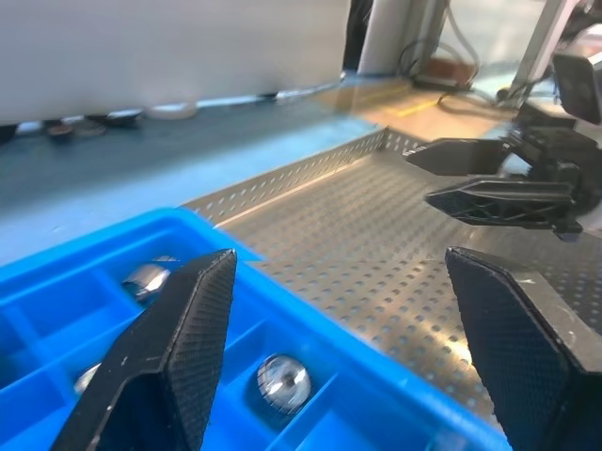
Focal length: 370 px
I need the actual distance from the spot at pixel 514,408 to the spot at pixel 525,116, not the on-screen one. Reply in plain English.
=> The distance separating the spot at pixel 514,408 and the spot at pixel 525,116 is roughly 91.5 centimetres.
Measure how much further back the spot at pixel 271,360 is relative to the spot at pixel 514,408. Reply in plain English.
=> The distance from the camera to the spot at pixel 271,360 exceeds that to the spot at pixel 514,408 by 13.7 centimetres.
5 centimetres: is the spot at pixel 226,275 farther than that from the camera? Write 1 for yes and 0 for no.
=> 1
